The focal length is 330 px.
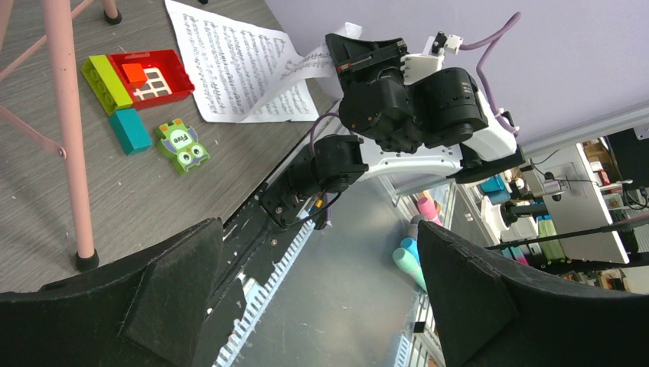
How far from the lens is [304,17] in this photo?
0.750 meters

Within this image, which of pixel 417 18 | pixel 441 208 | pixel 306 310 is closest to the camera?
pixel 306 310

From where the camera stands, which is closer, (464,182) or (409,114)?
(409,114)

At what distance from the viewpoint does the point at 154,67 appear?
1.546 feet

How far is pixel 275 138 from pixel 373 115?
0.998 feet

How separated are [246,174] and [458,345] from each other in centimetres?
47.7

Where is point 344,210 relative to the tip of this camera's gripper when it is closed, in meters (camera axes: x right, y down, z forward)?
(0.047, 0.037, 0.566)

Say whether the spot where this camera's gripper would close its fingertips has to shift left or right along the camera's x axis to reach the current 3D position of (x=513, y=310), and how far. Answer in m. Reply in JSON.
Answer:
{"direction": "right", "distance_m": 0.045}

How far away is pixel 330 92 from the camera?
0.822 meters

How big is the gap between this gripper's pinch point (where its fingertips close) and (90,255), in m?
0.299

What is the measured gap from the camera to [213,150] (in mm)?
509

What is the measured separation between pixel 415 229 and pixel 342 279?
0.300 meters

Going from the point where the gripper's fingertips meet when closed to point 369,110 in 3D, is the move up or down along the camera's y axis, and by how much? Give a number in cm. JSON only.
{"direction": "up", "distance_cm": 9.9}

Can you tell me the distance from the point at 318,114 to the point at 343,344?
0.479 meters

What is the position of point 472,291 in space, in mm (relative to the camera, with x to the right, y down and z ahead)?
(43, 31, 94)

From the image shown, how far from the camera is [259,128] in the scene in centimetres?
59.6

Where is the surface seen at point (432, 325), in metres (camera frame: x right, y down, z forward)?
(0.272, 0.354, 0.831)

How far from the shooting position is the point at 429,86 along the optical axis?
390 mm

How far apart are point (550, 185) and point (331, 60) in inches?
29.78

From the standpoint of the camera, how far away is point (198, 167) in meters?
0.482

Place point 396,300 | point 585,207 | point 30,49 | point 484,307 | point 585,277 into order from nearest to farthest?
1. point 484,307
2. point 30,49
3. point 396,300
4. point 585,207
5. point 585,277

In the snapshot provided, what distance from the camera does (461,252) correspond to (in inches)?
4.03

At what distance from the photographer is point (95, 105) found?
0.399 m

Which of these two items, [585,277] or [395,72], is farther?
[585,277]

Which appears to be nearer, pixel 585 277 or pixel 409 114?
pixel 409 114

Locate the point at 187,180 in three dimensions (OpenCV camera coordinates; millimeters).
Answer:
(-192, -6, 462)
